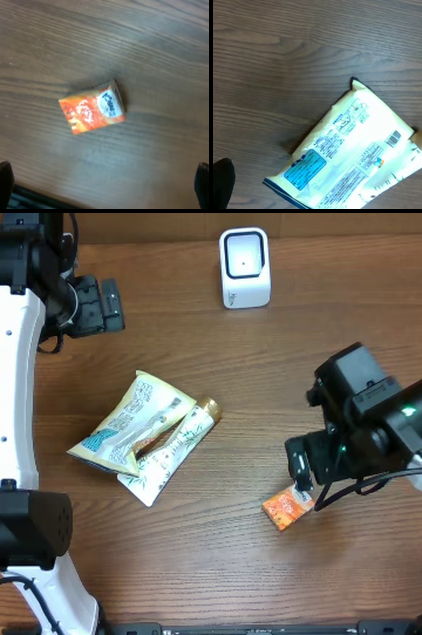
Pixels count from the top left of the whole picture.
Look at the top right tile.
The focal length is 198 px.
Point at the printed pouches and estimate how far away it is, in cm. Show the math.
Position in the image: (352, 149)
Endpoints: (312, 130), (384, 192)
Size in the image = sqrt((384 - 312)^2 + (192 - 130)^2) = 95 px
Actual size: about 14.9 cm
Depth = focal length * actual size / size in the image = 198 * 14.9 / 95 = 31.1 cm
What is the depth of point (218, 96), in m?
0.324
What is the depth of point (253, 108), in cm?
32.9
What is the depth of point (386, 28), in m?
0.321
